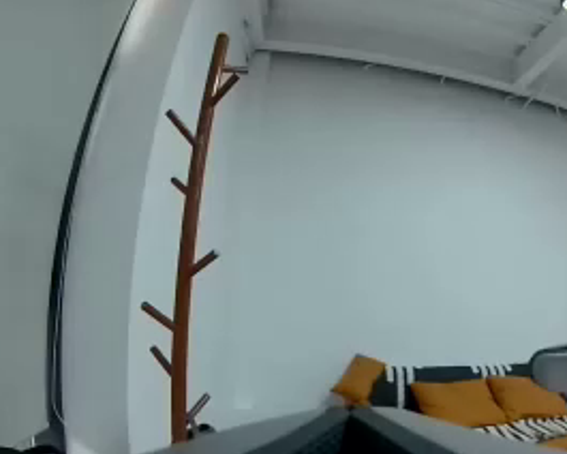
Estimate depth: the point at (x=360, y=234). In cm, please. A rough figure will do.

The point at (x=360, y=234) sits about 188 cm away.

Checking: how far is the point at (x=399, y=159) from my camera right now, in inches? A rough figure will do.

Depth: 77 in.

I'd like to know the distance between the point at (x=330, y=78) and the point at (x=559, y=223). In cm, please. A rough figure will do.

Around 194 cm, point to point.

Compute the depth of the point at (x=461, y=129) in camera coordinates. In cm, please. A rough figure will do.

I'd say 198 cm.

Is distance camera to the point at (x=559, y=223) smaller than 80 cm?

no

